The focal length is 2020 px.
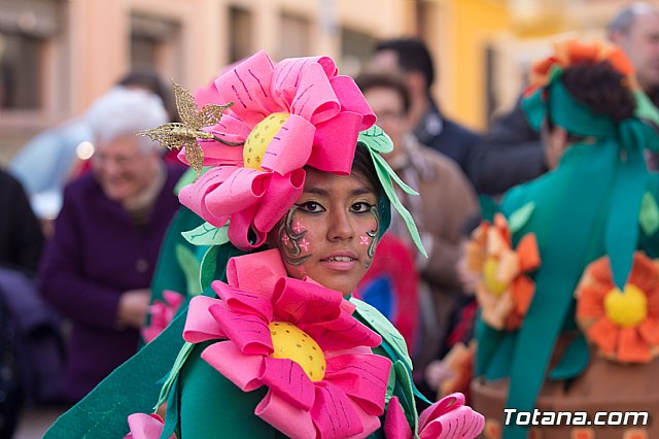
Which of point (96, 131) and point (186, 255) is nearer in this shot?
point (186, 255)

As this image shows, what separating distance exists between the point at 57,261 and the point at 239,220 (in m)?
4.79

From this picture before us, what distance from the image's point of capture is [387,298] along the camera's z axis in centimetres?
878

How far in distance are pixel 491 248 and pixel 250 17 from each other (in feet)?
67.0

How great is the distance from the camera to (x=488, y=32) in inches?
1573

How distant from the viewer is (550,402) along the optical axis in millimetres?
6682

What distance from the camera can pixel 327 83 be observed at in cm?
432

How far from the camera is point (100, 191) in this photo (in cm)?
899

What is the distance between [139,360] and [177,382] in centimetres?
55

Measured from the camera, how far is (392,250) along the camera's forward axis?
8722 millimetres

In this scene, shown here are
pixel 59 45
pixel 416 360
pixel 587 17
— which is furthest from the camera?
pixel 587 17

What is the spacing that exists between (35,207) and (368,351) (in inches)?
432

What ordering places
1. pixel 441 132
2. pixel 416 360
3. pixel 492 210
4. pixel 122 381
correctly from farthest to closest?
pixel 441 132 > pixel 416 360 > pixel 492 210 > pixel 122 381

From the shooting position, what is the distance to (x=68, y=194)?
9021 millimetres

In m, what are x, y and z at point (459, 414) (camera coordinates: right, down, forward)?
(0.28, 0.42, 4.32)

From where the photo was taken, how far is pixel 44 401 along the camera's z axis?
1066 cm

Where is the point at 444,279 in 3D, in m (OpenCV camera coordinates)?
(0.55, 0.29, 9.63)

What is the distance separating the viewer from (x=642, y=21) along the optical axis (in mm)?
9470

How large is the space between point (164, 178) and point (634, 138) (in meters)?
2.62

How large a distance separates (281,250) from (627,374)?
2589mm

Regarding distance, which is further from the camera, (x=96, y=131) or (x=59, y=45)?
(x=59, y=45)

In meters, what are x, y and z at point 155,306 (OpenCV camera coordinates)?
(-0.60, 0.30, 6.97)

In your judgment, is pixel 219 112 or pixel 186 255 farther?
pixel 186 255
